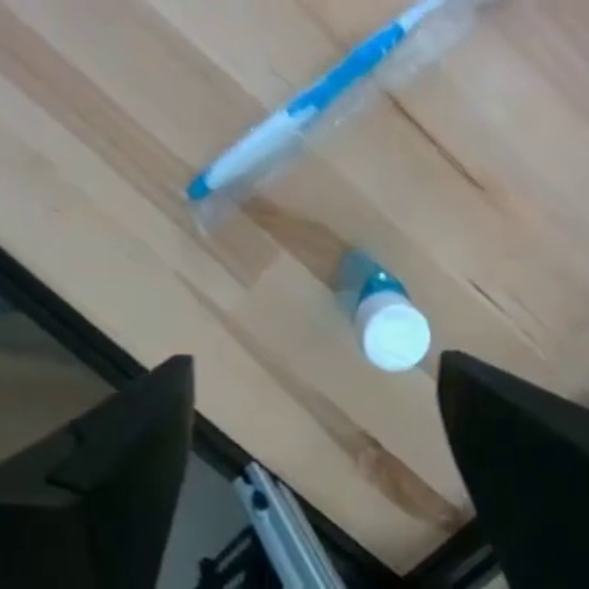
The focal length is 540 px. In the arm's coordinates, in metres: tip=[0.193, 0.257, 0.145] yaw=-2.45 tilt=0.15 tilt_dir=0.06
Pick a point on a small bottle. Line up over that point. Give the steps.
Small bottle: pixel (383, 321)
Spot straight below the gripper: (340, 241)
Gap right in the picture ~ 0.016 m
Gap up in the picture ~ -0.009 m
Picture right, in the arm's axes = (cos(yaw), sin(yaw)) = (cos(-2.45), sin(-2.45)) = (-0.770, -0.638)
Picture up, in the arm's axes = (-sin(yaw), cos(yaw)) = (0.638, -0.770)
Move = gap right * picture right + gap up * picture up = 0.016 * (-0.770, -0.638) + (-0.009) * (0.638, -0.770) = (-0.018, -0.003) m
Goal = tip + move = (0.193, 0.257) + (-0.018, -0.003) = (0.175, 0.254) m
Length of the move = sqrt((-0.018)**2 + (-0.003)**2) = 0.018 m
Lined up before moving (within 0.02 m)? 0.018 < 0.02, so yes
